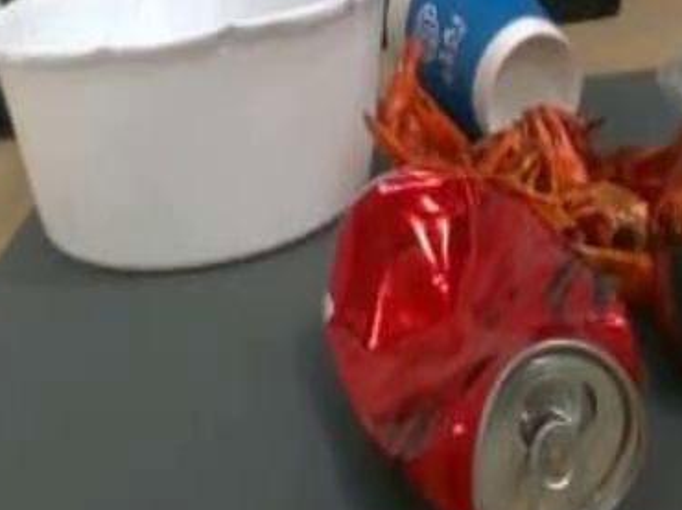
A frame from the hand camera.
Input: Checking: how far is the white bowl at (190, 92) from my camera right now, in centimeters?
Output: roughly 40 cm
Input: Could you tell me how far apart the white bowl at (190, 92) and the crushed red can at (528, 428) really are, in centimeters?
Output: roughly 20 cm
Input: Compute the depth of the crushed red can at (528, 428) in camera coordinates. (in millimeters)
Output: roughly 239 mm
